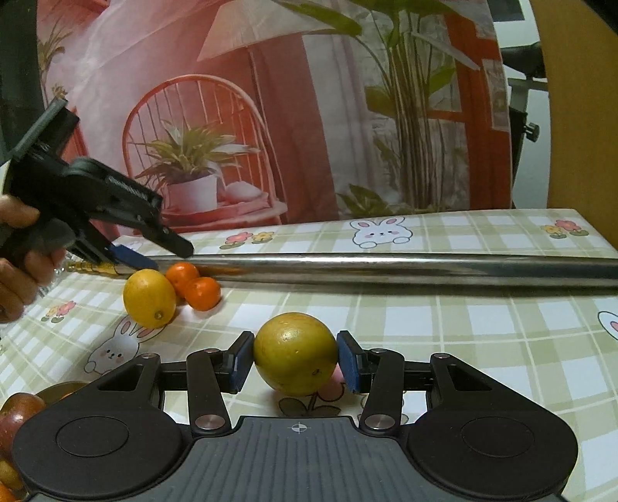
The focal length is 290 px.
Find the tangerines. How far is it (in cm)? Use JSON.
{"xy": [201, 293], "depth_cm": 26.1}
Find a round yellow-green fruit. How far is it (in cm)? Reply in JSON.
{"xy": [295, 353], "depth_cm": 12.4}
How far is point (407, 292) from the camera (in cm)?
22.7
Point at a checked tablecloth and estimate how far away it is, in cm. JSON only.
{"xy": [463, 339], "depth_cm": 17.0}
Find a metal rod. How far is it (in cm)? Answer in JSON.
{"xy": [386, 266], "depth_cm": 22.7}
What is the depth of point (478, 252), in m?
0.251
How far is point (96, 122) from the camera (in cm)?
57.4
